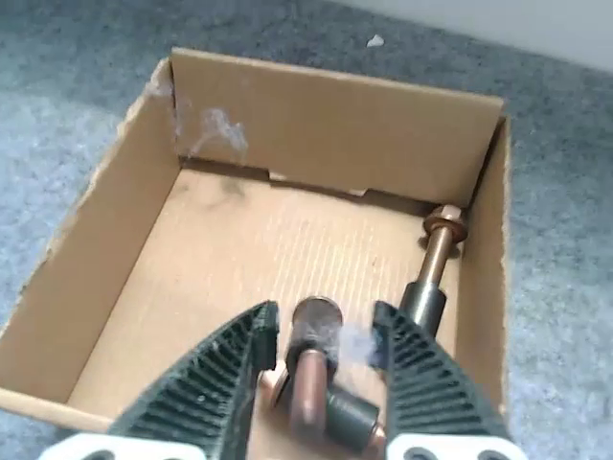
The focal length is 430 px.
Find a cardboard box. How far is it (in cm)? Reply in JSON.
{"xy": [335, 126], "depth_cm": 19.5}
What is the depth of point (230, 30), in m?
0.293
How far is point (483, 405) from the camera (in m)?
0.086
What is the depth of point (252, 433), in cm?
16.3
